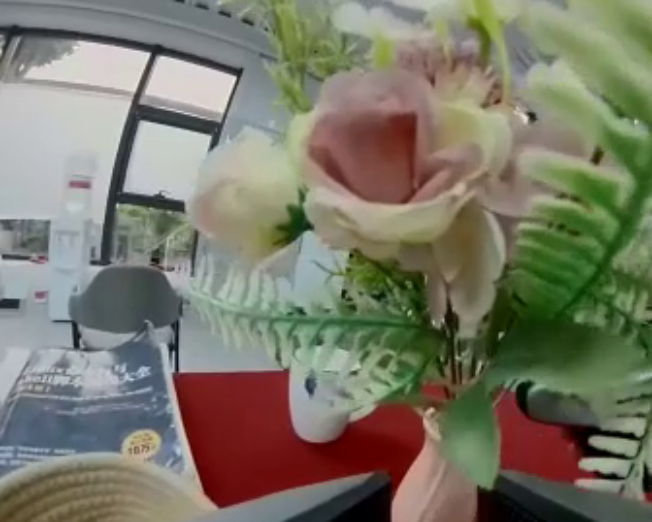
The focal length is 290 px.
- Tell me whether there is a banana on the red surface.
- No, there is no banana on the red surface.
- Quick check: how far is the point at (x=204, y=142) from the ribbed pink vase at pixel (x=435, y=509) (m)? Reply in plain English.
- I get 3.696 m.
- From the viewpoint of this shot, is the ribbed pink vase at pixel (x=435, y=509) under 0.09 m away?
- No
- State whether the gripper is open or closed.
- open
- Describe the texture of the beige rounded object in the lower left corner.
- coiled, rope-like ridges
